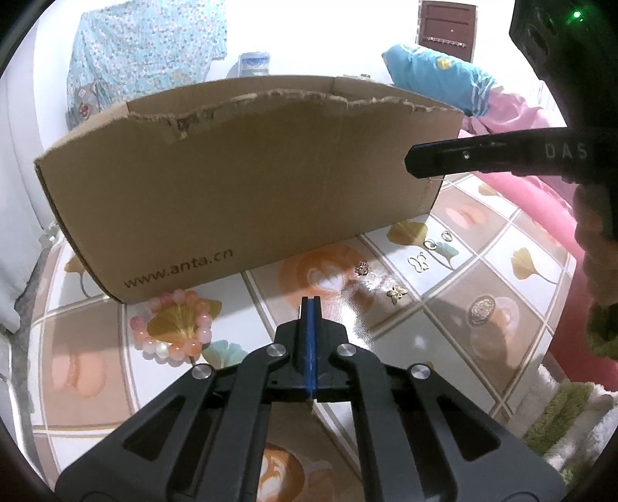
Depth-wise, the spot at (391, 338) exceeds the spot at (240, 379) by six centimetres.
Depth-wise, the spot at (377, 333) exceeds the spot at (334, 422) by four centimetres.
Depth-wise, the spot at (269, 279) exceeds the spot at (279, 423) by six centimetres.
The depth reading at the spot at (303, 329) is ten centimetres.
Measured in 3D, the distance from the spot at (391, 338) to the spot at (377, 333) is one centimetre.
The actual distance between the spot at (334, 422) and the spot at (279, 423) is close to three centimetres.
